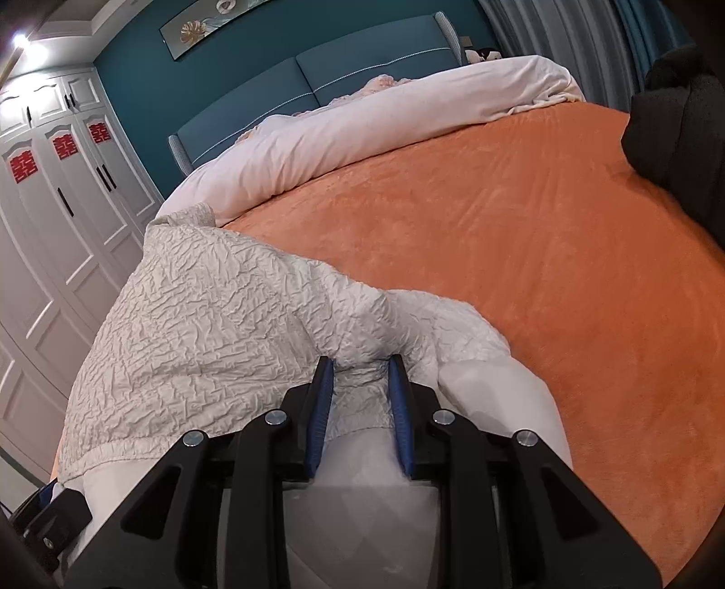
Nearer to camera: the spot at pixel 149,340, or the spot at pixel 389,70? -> spot at pixel 149,340
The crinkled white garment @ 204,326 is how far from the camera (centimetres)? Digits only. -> 11.3
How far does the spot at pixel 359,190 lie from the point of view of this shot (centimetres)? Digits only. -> 48.5
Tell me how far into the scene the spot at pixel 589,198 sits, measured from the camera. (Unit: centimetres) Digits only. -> 21.7
